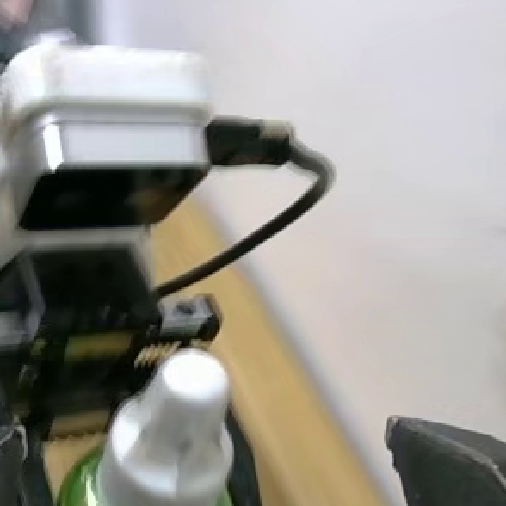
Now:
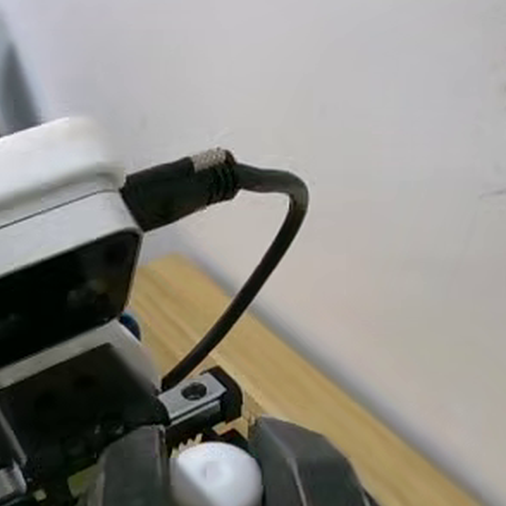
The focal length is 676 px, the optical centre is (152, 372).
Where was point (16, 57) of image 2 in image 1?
out of view
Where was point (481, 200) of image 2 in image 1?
[484, 232]
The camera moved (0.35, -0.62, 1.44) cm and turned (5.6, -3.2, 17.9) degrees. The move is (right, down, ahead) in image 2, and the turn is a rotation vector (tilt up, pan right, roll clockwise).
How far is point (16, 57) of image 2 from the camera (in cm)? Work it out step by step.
In image 1: out of view, so can't triangulate
Estimated depth: about 84.0 cm
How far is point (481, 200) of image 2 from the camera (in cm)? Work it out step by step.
In image 1: (484, 232)
Lens distortion: small
Without the rotation = (484, 232) rotated by (-5.6, 3.2, -17.9) degrees = (473, 195)
Parallax in x = 473 - 481 = -8 px, too small to triangulate
Estimated depth: about 29.8 cm
